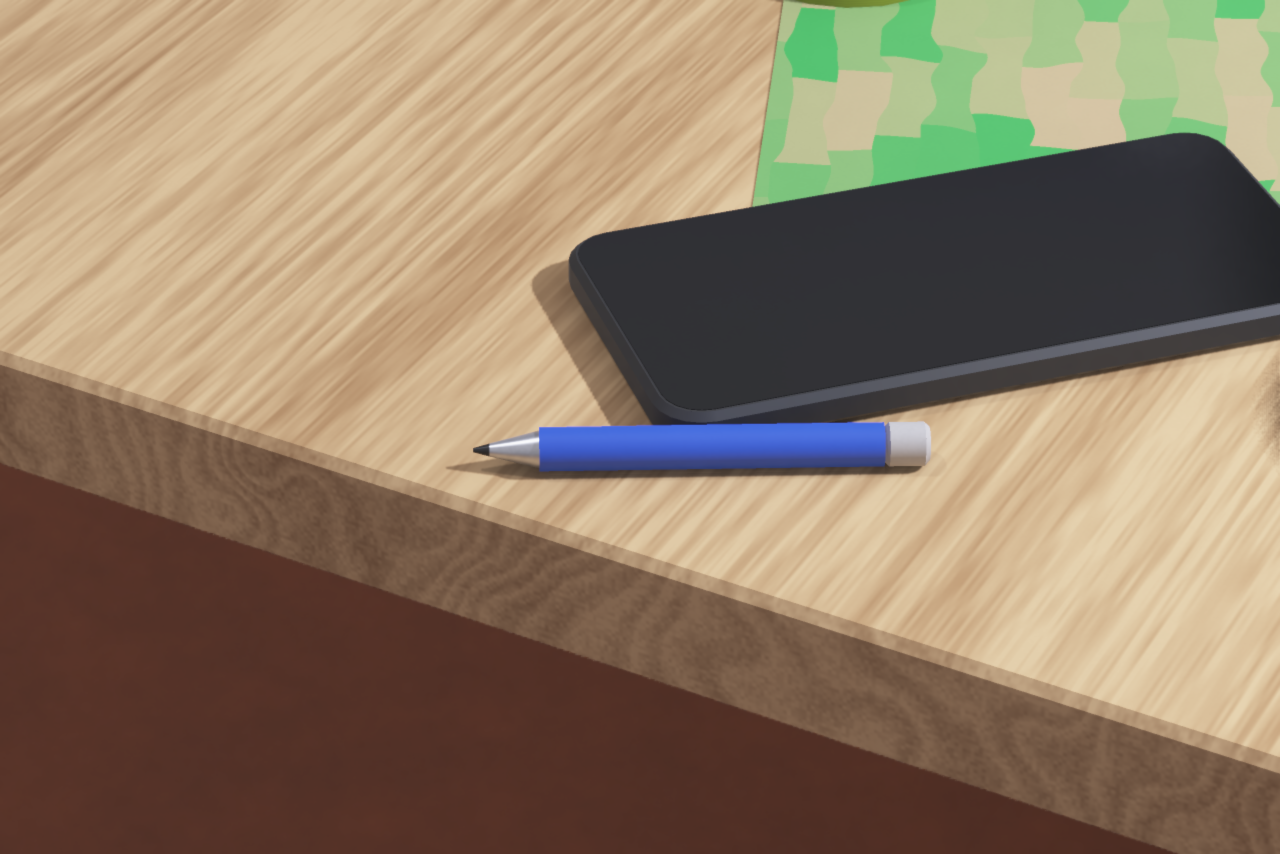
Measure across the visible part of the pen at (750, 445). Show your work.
Actual size ≈ 8.9 cm
Opposite edges: (473, 450), (930, 443)
Size in the image = √((930 − 473)² + (450 − 443)²) = 457 px
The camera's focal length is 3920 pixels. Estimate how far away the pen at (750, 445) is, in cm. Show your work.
Depth = focal length × actual size ÷ size in the image = 3920 × 8.9 ÷ 457 = 76.3 cm
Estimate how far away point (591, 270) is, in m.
0.814
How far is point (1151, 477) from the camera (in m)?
0.768
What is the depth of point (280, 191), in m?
0.857
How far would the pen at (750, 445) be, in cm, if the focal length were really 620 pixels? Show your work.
Depth = focal length × actual size ÷ size in the image = 620 × 8.9 ÷ 457 = 12.1 cm
